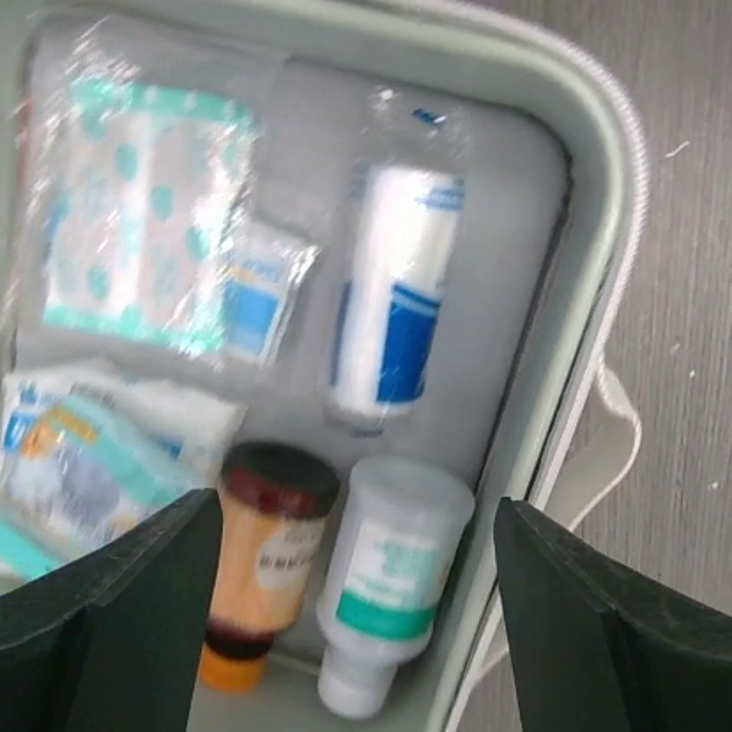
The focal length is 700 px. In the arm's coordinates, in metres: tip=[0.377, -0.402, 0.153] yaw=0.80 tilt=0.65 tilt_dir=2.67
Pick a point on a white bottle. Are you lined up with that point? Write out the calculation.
White bottle: at (409, 511)
Where the gripper would land, going straight down: (417, 407)
Offset right in the image ≈ 0.001 m
Offset up in the image ≈ -0.033 m
Image right, in the arm's axes = (cos(yaw), sin(yaw)) = (cos(0.80), sin(0.80)) = (0.697, 0.717)
Image up, in the arm's axes = (-sin(yaw), cos(yaw)) = (-0.717, 0.697)
Move = offset right × image right + offset up × image up = 0.001 × (0.697, 0.717) + (-0.033) × (-0.717, 0.697) = (0.024, -0.022) m
Goal = tip + move = (0.377, -0.402) + (0.024, -0.022) = (0.401, -0.424) m
Length of the move = √(0.024² + (-0.022)²) = 0.033 m
Lined up (within 0.02 m)? 0.033 ≥ 0.02, so no
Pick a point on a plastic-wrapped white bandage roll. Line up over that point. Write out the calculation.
Plastic-wrapped white bandage roll: at (412, 204)
Where the gripper would land, going straight down: (417, 407)
Offset right in the image ≈ -0.002 m
Offset up in the image ≈ 0.067 m
Image right, in the arm's axes = (cos(yaw), sin(yaw)) = (cos(0.80), sin(0.80)) = (0.697, 0.717)
Image up, in the arm's axes = (-sin(yaw), cos(yaw)) = (-0.717, 0.697)
Move = offset right × image right + offset up × image up = -0.002 × (0.697, 0.717) + 0.067 × (-0.717, 0.697) = (-0.049, 0.045) m
Goal = tip + move = (0.377, -0.402) + (-0.049, 0.045) = (0.328, -0.357) m
Length of the move = √((-0.049)² + 0.045²) = 0.067 m
Lined up already (within 0.02 m)? 0.067 ≥ 0.02, so no
